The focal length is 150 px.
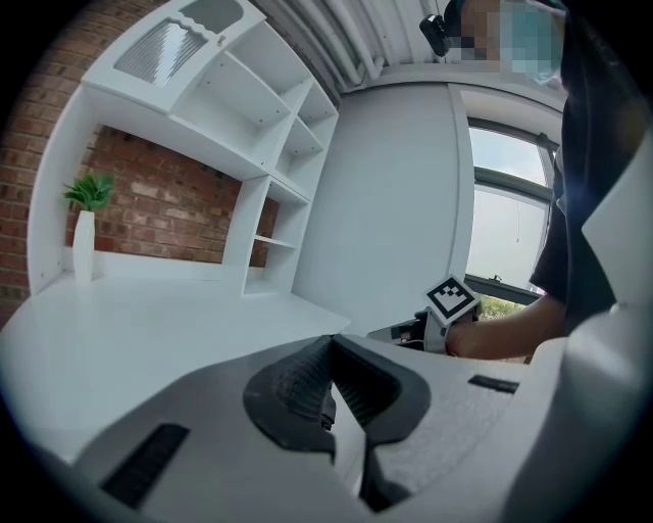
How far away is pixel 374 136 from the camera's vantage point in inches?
39.90

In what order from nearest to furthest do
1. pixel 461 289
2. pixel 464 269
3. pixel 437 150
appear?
pixel 461 289 < pixel 464 269 < pixel 437 150

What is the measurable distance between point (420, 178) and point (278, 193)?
88.8 cm

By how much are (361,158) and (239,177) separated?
2.933 feet

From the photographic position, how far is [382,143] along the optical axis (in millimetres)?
983

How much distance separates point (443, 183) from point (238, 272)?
1241mm

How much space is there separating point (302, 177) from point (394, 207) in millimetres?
607

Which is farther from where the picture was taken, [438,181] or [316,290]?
[316,290]

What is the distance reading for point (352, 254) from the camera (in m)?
1.039

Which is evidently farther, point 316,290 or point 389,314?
point 316,290

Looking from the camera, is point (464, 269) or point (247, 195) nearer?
point (247, 195)

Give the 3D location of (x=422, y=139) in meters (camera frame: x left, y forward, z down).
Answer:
(-0.670, 0.839, -0.879)

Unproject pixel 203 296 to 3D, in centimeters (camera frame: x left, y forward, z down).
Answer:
(47.3, 47.7, 13.3)

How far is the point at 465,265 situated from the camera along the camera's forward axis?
706 mm

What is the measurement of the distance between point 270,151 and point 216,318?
68.0cm

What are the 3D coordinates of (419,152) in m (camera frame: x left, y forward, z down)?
(-0.624, 0.851, -0.754)

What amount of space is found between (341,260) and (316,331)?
62.3 cm

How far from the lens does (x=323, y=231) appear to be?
1.161 meters

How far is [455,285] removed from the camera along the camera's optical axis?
7.97 inches

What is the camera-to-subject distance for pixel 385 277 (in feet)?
3.038

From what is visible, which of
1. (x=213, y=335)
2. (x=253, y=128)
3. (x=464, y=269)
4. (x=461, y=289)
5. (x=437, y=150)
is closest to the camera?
(x=461, y=289)

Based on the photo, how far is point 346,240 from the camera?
1.067 m

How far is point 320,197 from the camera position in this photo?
3.958 ft
